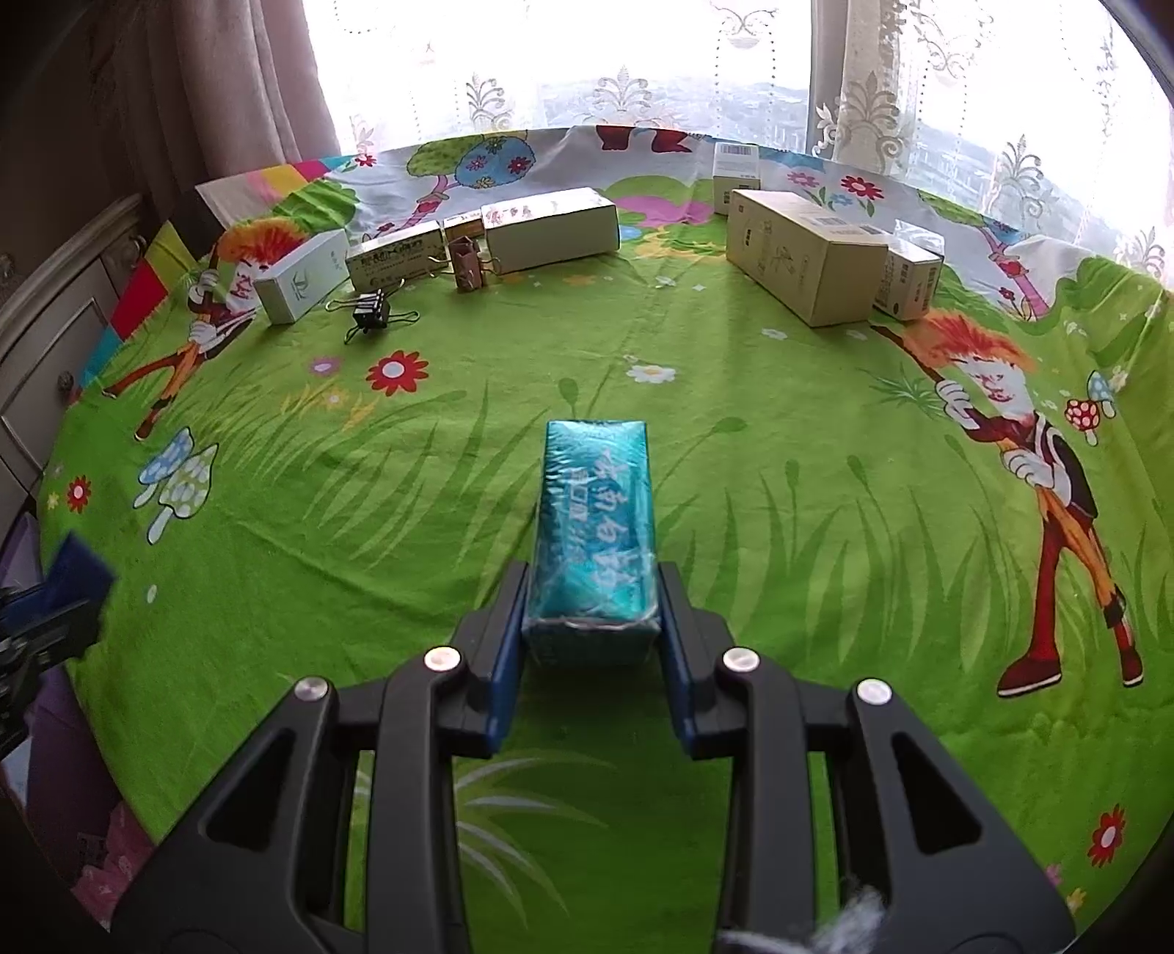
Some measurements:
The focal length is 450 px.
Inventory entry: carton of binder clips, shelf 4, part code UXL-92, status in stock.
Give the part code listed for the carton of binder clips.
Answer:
The part code listed is UXL-92.
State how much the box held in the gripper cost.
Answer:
Can't tell from the photo
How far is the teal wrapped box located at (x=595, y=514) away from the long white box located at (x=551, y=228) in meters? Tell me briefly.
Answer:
Looks like 0.229 m.
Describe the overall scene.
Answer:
A gripper holds a small shiny box over a table covered with a bright green cartoon-print cloth. Several pale boxes and a couple of binder clips sit toward the far edge. Behind the table, daylight comes through windows hung with sheer curtains.
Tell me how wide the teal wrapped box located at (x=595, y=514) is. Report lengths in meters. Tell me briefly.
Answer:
Somewhere near 0.029 m.
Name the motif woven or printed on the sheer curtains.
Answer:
Ornate floral scrollwork
